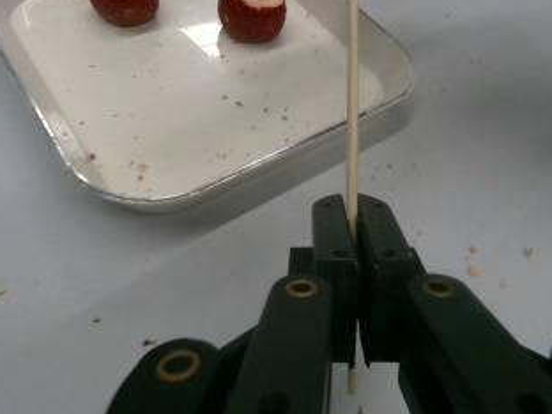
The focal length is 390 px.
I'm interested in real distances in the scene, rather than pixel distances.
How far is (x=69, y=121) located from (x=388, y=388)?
0.14m

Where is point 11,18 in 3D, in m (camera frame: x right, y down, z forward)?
(-0.113, -0.081, 0.174)

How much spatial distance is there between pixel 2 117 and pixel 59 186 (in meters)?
0.04

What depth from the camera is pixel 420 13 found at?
23.3cm

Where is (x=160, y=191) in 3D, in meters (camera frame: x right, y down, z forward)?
(-0.040, -0.005, 0.138)

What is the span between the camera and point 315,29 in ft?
0.66

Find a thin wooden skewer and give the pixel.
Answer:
[352, 99]

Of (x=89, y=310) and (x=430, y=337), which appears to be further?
(x=89, y=310)

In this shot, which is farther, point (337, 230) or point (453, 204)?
point (453, 204)

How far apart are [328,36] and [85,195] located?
14.2 centimetres

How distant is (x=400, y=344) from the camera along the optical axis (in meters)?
0.07

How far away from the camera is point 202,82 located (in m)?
0.17

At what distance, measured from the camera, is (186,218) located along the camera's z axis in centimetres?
13.7

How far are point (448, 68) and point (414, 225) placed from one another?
0.367ft

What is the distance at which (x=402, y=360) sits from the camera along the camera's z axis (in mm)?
72

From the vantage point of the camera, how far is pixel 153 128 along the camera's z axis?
153 mm

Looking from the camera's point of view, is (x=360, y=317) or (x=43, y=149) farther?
(x=43, y=149)

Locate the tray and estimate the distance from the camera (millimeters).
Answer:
[200,191], 122 millimeters

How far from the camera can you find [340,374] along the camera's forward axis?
0.360 feet
